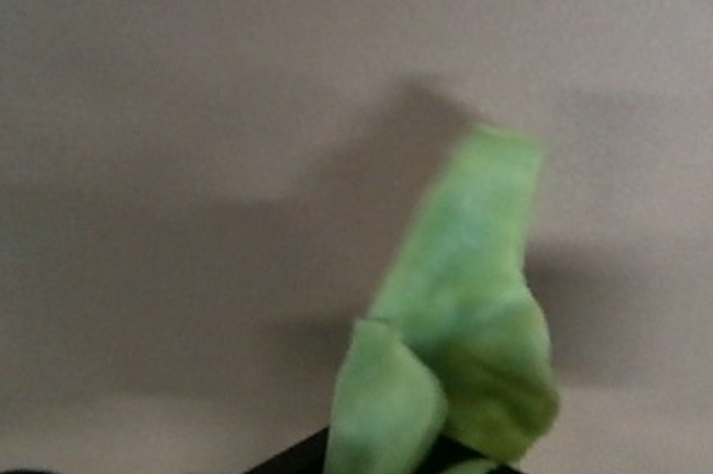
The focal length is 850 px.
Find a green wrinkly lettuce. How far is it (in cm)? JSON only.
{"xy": [450, 352], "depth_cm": 12.8}
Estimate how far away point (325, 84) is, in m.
0.146
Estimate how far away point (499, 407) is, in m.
0.128
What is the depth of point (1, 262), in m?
0.154
